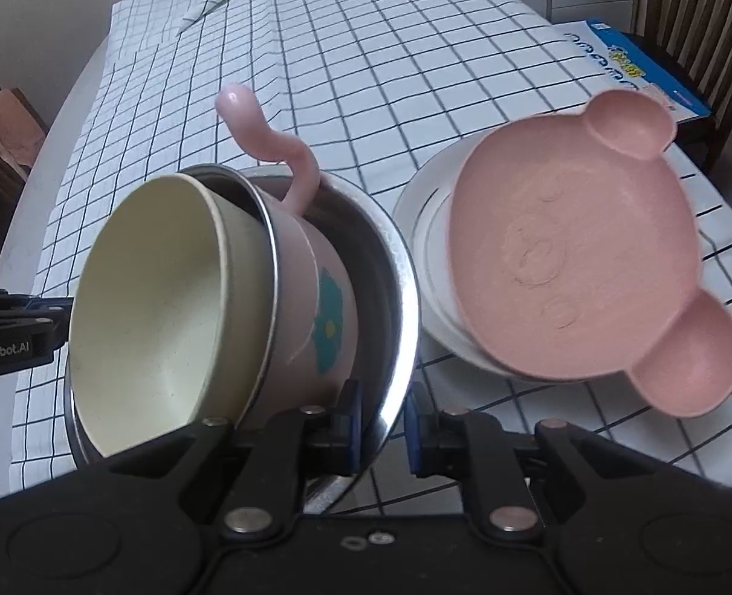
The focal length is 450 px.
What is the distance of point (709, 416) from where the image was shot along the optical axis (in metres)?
0.21

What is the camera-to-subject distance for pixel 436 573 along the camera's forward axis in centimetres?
4.8

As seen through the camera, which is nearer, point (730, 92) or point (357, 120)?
point (357, 120)

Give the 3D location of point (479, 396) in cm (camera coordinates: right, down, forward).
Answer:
(6.8, 5.9, 25.9)

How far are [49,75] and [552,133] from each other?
1414mm

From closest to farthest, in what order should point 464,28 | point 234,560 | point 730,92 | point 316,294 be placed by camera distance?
point 234,560
point 316,294
point 464,28
point 730,92

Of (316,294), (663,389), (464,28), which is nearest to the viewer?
(316,294)

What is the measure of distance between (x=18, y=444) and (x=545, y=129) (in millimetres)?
540

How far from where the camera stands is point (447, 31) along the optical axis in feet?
1.52

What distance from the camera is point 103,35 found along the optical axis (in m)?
0.96

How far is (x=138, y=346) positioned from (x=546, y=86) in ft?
1.34

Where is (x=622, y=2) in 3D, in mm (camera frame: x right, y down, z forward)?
(682, -791, 868)

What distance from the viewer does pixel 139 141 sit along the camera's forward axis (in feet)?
1.66

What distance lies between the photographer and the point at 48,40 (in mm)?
900

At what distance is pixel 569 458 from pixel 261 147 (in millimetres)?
137

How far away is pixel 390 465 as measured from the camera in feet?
0.82

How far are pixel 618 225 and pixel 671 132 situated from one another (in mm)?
82

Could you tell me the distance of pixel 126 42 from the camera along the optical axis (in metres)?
0.69

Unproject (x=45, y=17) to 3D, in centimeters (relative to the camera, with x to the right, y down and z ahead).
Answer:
(-92.5, -77.7, 84.0)

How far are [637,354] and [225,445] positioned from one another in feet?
0.69

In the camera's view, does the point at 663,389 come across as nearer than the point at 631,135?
Yes

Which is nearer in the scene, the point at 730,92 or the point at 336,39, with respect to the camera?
the point at 336,39

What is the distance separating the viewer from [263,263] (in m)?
0.12
